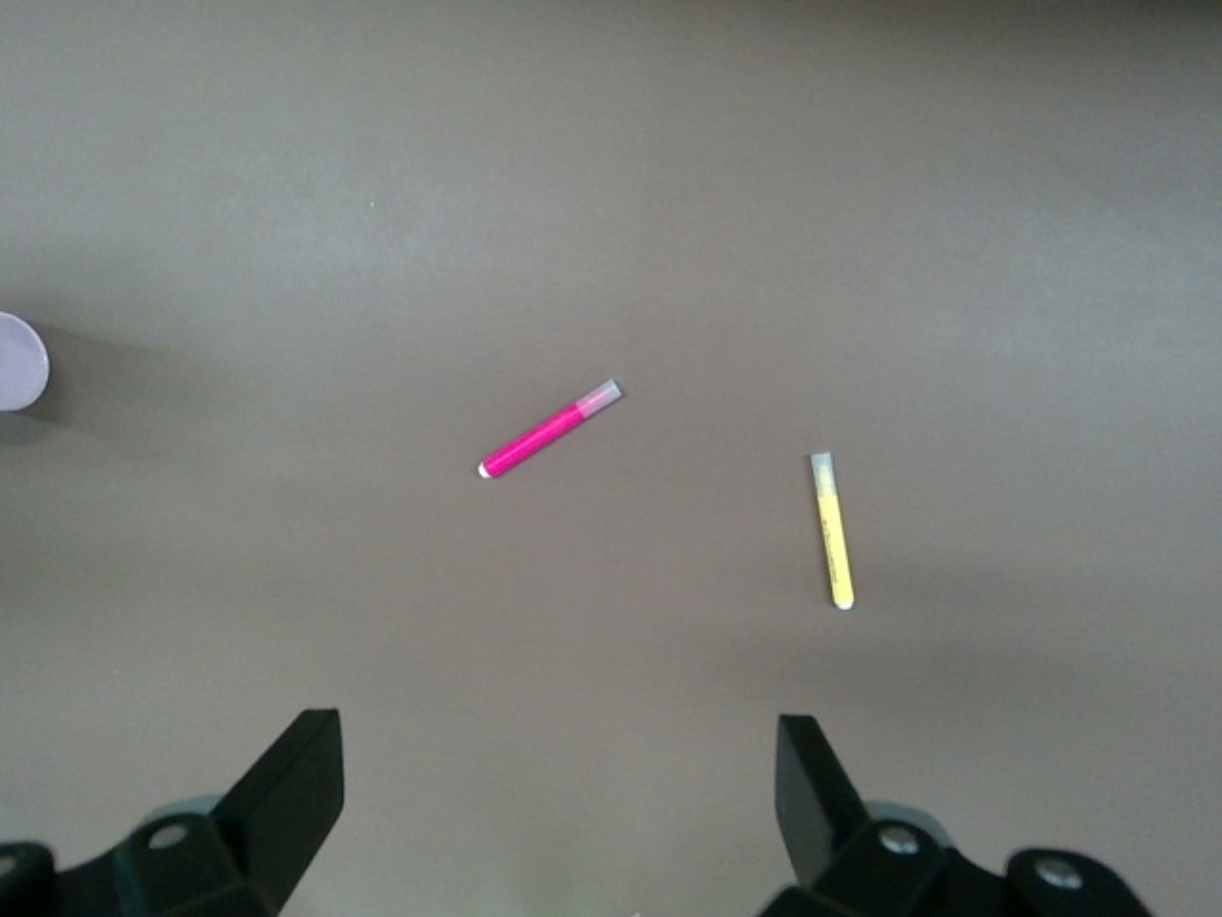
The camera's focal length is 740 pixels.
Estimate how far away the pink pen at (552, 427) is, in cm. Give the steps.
True span ≈ 13.4 cm
Endpoints: (480, 474), (618, 386)
Span in pixels = sqrt((618 - 480)^2 + (474 - 386)^2) = 164 px
Distance = focal length * true span / span in pixels = 740 * 13.4 / 164 = 60.5 cm
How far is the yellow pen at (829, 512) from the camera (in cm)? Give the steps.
True span ≈ 13.1 cm
Endpoints: (820, 453), (845, 607)
Span in pixels = sqrt((845 - 820)^2 + (607 - 453)^2) = 156 px
Distance = focal length * true span / span in pixels = 740 * 13.1 / 156 = 62.1 cm
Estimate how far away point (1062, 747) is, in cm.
63.4
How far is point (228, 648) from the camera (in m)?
0.644
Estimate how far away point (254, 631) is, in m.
0.641
